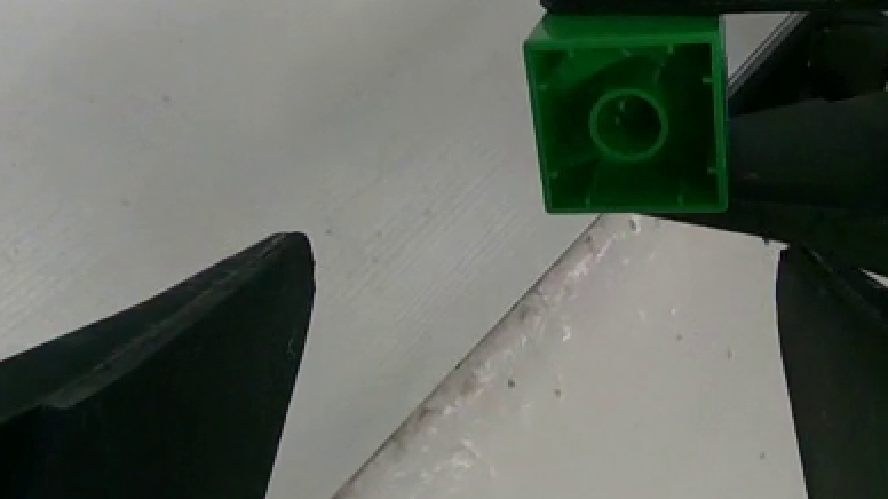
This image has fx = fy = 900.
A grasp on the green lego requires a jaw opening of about 1.2 in.
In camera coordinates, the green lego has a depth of 6.0 in.
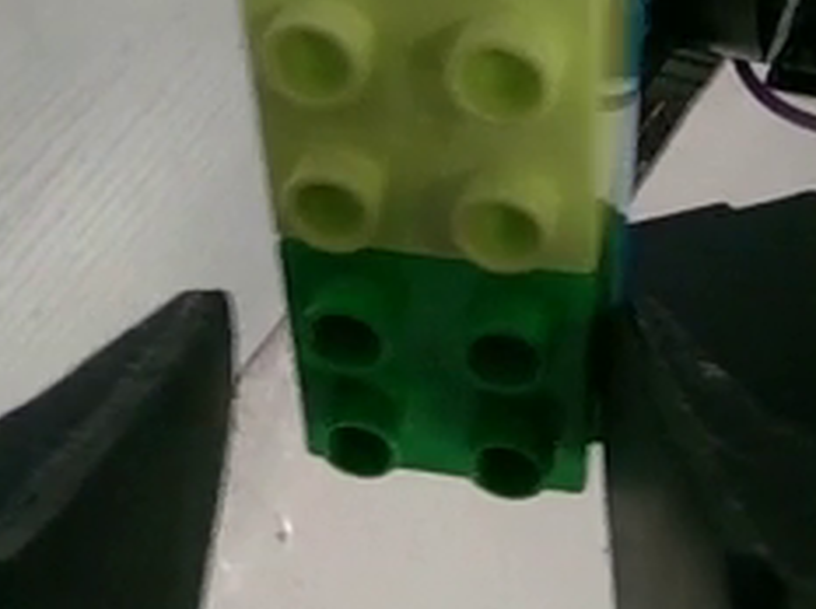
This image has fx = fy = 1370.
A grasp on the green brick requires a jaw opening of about 1.1 in.
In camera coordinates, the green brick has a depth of 5.4 in.
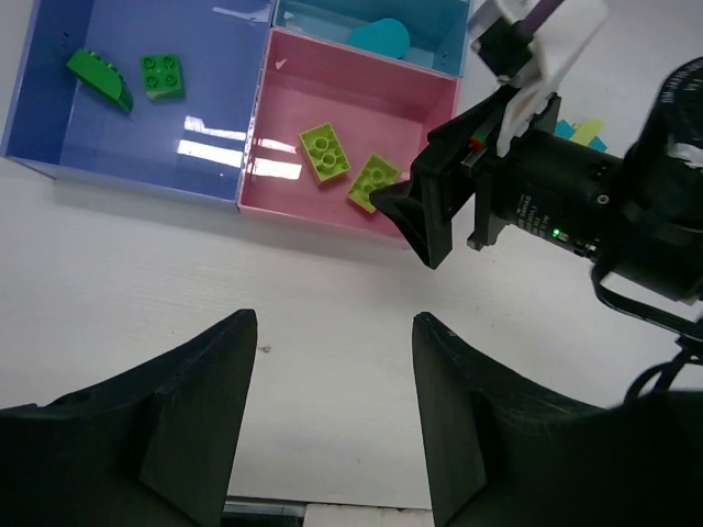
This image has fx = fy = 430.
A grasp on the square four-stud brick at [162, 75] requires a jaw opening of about 1.3 in.
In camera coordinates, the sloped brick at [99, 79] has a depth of 13.8 in.
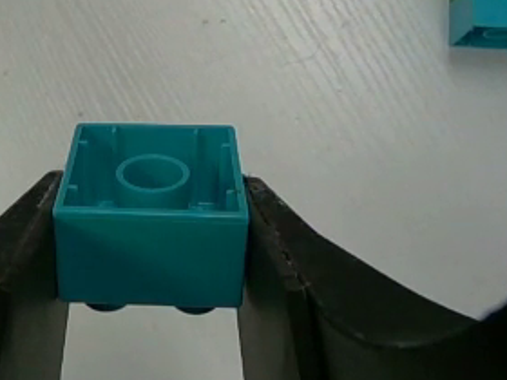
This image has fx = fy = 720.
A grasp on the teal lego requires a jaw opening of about 1.2 in.
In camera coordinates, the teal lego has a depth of 4.5 in.
